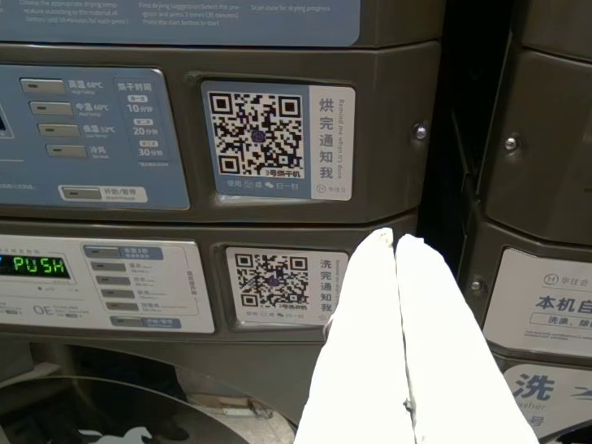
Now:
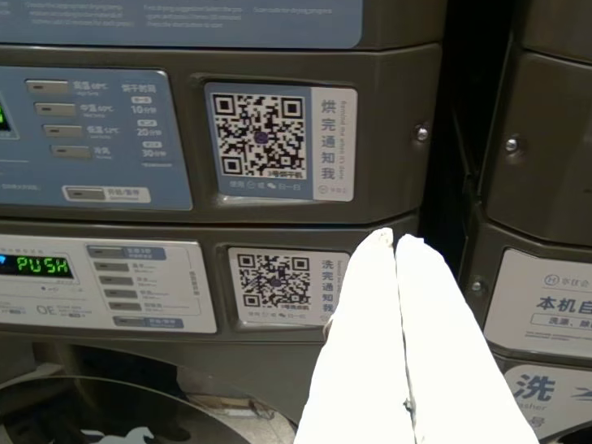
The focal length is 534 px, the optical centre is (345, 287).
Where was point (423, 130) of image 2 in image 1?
[422, 129]
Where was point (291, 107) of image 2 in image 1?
[289, 106]
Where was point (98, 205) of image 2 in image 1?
[94, 204]
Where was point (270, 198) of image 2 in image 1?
[268, 198]
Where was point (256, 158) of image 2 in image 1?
[253, 157]
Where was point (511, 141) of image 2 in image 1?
[510, 140]
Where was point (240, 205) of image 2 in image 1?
[238, 204]
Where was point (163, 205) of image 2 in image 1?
[160, 204]
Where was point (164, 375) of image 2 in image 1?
[162, 375]
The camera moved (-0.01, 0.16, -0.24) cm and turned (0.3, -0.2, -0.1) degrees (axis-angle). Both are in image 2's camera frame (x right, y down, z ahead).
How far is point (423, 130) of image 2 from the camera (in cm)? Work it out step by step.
In image 1: (422, 129)
Lens distortion: small
Corrected for the turn = (422, 129) rotated by (-0.3, 0.2, 0.1) degrees = (424, 132)
Shift in y = 132 - 130 = 2 px, too small to triangulate
Depth: about 38.5 cm
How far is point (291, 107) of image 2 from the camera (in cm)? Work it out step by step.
In image 1: (289, 106)
Lens distortion: small
Corrected for the turn = (289, 106) rotated by (-0.3, 0.2, 0.1) degrees = (291, 109)
Shift in y = 109 - 107 = 2 px, too small to triangulate
Depth: about 35.0 cm
